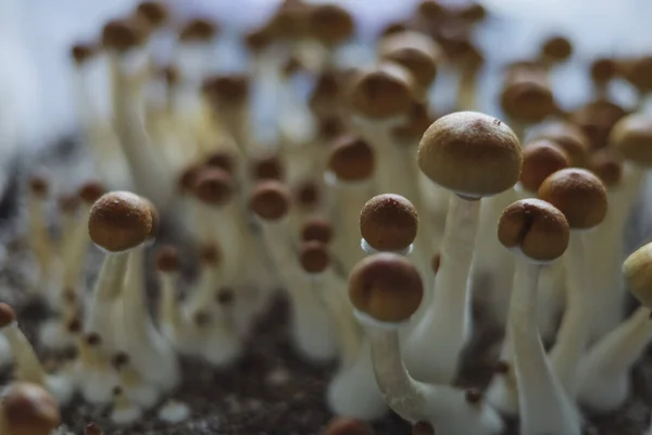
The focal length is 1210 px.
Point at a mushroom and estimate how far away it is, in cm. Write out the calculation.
Pixel: (469, 179)
Edges: (433, 380), (478, 114)
Apparent span = sqrt((478 - 433)^2 + (380 - 114)^2) = 270 px
True span ≈ 6.3 cm
Distance from the camera = focal length * true span / apparent span = 1210 * 6.3 / 270 = 28.2 cm
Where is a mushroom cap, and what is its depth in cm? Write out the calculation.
Pixel: (471, 154)
Edges: (418, 145), (521, 163)
Apparent span = sqrt((521 - 418)^2 + (163 - 145)^2) = 105 px
True span ≈ 2.4 cm
Distance from the camera = focal length * true span / apparent span = 1210 * 2.4 / 105 = 27.7 cm
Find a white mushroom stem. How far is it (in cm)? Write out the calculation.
Pixel: (446, 301)
Edges: (430, 382), (467, 201)
Apparent span = sqrt((467 - 430)^2 + (382 - 201)^2) = 185 px
True span ≈ 4.8 cm
Distance from the camera = focal length * true span / apparent span = 1210 * 4.8 / 185 = 31.4 cm
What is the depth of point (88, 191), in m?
0.354
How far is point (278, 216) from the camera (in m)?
0.337
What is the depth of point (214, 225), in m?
0.392
